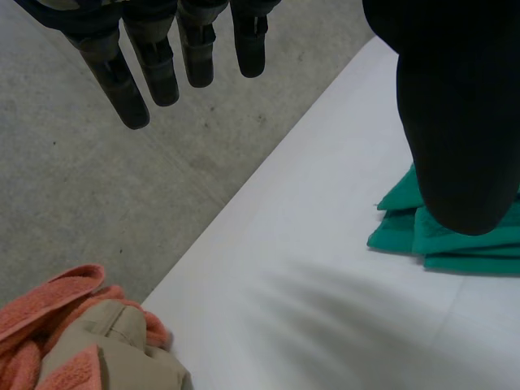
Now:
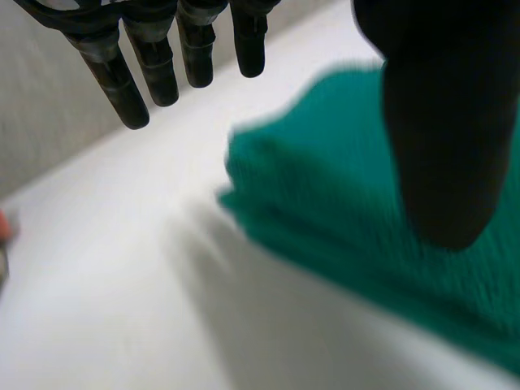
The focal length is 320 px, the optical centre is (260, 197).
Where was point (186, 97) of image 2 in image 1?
[258, 178]
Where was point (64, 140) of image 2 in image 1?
[167, 247]
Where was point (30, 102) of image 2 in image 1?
[136, 223]
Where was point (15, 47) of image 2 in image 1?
[120, 183]
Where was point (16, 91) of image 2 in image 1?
[125, 217]
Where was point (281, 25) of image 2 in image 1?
[313, 93]
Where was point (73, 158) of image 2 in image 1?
[177, 261]
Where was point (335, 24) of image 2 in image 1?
[366, 76]
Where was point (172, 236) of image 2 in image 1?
[339, 290]
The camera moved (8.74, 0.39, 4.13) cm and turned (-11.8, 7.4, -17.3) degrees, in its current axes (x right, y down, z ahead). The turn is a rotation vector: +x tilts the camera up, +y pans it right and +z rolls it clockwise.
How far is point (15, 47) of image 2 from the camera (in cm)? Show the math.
Match in image 1: (120, 183)
Lens distortion: small
Without the rotation = (120, 183) rotated by (11.8, -7.4, 17.3) degrees = (83, 60)
Parallax in x = 83 - 15 = 68 px
Pixels from centre = 83 - 260 = -177 px
Depth = (focal length * move right - pixels from centre * move ahead) / parallax = (320 * 8.74 - (-177) * 4.13) / 68 = (2796.8 - (-731.01)) / 68 = 3527.81 / 68 = 51.9 cm
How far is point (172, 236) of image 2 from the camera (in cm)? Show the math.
Match in image 1: (339, 290)
Lens distortion: small
Without the rotation = (339, 290) rotated by (11.8, -7.4, 17.3) degrees = (275, 233)
Parallax in x = 275 - 172 = 103 px
Pixels from centre = 275 - 260 = 15 px
Depth = (focal length * move right - pixels from centre * move ahead) / parallax = (320 * 8.74 - 15 * 4.13) / 103 = (2796.8 - 61.95) / 103 = 2734.85 / 103 = 26.6 cm
